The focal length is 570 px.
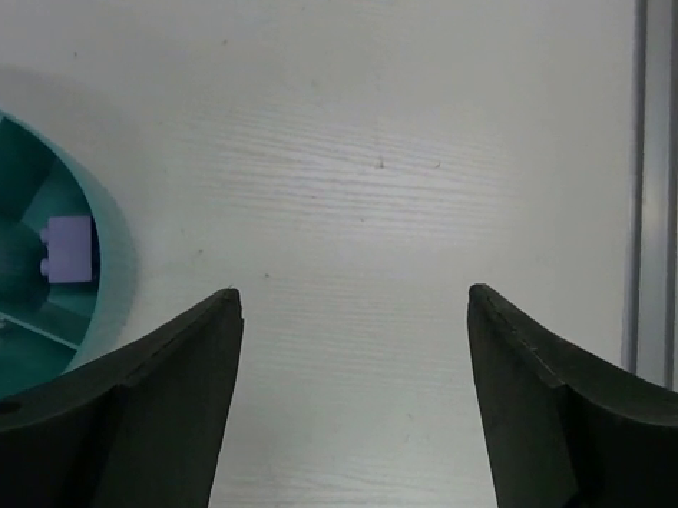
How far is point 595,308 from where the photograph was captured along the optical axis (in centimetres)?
37.3

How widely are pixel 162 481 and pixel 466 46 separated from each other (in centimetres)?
34.5

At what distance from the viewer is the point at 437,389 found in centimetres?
35.5

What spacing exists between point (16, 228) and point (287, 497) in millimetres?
208

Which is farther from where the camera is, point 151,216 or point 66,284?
point 151,216

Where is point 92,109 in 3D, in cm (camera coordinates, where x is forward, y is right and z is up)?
(33.6, -14.4, 8.5)

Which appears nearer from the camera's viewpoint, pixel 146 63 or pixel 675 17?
pixel 146 63

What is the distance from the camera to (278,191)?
34.8cm

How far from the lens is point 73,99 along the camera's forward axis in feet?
1.099

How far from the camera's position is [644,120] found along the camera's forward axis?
0.391 meters

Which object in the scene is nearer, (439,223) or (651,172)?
(439,223)

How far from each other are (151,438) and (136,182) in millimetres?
269

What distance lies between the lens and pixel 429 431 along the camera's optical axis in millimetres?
353

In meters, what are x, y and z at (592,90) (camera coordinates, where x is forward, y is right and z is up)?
(0.382, 0.179, 0.115)

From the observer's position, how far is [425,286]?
35.7cm

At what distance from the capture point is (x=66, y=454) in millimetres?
70

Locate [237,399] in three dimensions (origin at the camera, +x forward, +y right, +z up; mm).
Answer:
(339, -59, -85)

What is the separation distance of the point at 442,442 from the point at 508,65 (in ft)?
0.828

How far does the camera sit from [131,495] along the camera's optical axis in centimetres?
8.7

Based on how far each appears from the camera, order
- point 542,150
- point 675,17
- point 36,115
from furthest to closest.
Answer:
1. point 675,17
2. point 542,150
3. point 36,115

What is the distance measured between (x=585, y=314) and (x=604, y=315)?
14mm

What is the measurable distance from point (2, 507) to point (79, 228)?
9.30 inches

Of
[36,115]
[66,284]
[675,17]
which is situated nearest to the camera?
[66,284]
